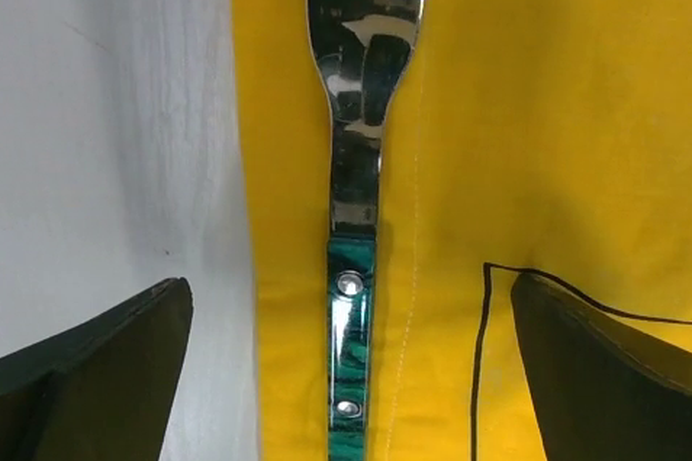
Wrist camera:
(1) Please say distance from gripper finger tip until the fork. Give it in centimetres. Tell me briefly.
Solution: 7cm away.
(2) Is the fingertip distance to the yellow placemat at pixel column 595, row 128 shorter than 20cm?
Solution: yes
